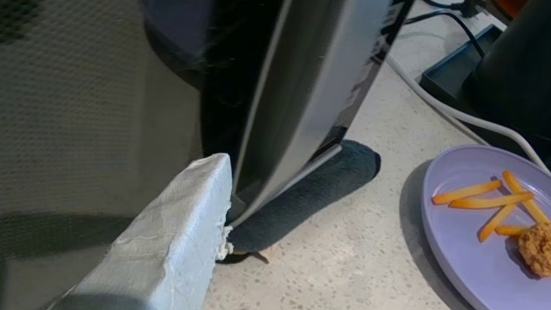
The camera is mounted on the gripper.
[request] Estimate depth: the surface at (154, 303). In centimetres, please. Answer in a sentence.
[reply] In this image, the depth of the surface at (154, 303) is roughly 8.1 centimetres.
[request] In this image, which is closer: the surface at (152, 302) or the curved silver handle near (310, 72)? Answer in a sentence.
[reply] Between the surface at (152, 302) and the curved silver handle near (310, 72), the one closer to the camera is the surface at (152, 302).
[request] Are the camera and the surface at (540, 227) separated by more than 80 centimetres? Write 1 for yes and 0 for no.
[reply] 0
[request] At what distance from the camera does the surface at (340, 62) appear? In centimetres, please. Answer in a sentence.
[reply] From where the picture was taken, the surface at (340, 62) is about 21.0 centimetres away.
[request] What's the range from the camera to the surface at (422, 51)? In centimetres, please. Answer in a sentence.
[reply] The distance between the lens and the surface at (422, 51) is 53.5 centimetres.
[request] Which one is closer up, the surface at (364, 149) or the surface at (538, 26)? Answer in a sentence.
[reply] Of the two, the surface at (364, 149) and the surface at (538, 26), the one nearest the camera is the surface at (364, 149).
